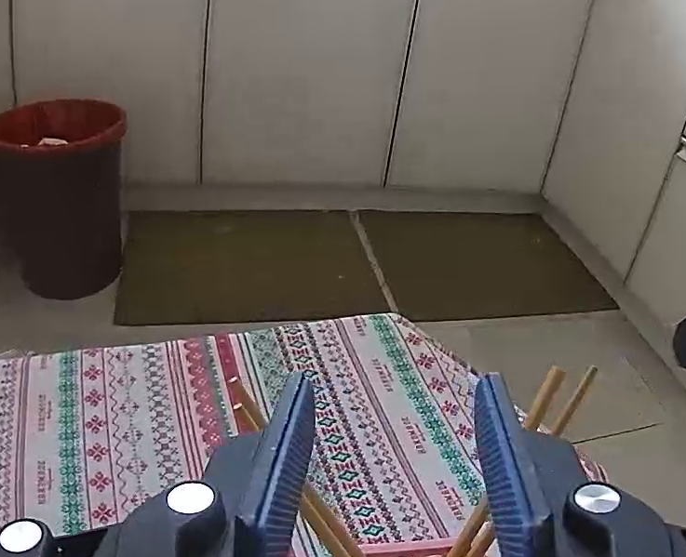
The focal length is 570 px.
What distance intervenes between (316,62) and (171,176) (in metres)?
0.381

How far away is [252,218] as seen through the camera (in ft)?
4.063

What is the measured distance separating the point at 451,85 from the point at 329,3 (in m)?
0.319

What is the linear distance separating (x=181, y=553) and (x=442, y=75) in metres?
1.172

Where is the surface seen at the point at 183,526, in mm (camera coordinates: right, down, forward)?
(-24, 36, 76)

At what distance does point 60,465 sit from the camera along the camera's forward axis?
1.312ft

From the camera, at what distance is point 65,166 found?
809 mm

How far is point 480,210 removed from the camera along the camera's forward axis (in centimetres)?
135.9

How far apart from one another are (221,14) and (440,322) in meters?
0.702

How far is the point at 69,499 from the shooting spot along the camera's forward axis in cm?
37.8

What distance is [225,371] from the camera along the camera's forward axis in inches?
19.70

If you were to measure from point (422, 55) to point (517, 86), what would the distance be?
236 mm

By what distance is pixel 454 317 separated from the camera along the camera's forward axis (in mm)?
1050

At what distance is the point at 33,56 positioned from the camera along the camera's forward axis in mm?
935

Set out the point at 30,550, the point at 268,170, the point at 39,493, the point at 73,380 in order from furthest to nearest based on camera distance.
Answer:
1. the point at 268,170
2. the point at 73,380
3. the point at 39,493
4. the point at 30,550

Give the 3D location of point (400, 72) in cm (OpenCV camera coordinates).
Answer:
(11.3, -41.6, 110.9)

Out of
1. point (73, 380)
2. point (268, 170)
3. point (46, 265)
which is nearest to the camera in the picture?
point (73, 380)

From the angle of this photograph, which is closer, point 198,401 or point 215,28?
point 198,401

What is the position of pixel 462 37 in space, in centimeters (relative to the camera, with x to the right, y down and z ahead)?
(23.7, -49.3, 108.4)

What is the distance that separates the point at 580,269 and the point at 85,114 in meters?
1.094

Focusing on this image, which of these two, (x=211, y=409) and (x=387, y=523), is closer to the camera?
(x=387, y=523)

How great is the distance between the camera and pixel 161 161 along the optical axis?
1132mm

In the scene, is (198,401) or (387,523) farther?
(198,401)
